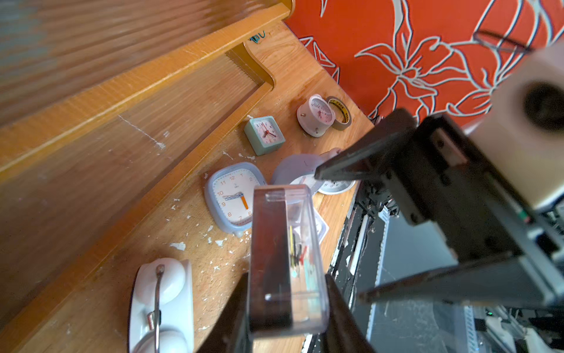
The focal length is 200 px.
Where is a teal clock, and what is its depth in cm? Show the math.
Pixel: (263, 133)
Endpoints: (249, 141), (278, 126)
Apparent size = sqrt((278 - 249)**2 + (141 - 126)**2) = 33 px
Real size ~ 6.7 cm
Distance = focal length * real size / apparent size = 200 * 6.7 / 33 = 40.6 cm
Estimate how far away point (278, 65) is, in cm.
52.7
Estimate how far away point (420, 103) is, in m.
0.666
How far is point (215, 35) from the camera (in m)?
0.216
